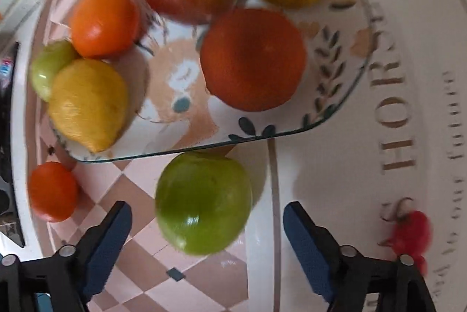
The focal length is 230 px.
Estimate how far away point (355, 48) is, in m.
0.10
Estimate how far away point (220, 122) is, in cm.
13.6
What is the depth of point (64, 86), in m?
0.12
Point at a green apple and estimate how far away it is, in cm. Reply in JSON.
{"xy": [203, 194], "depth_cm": 10.7}
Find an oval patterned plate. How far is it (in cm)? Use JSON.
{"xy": [174, 113], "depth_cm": 15.7}
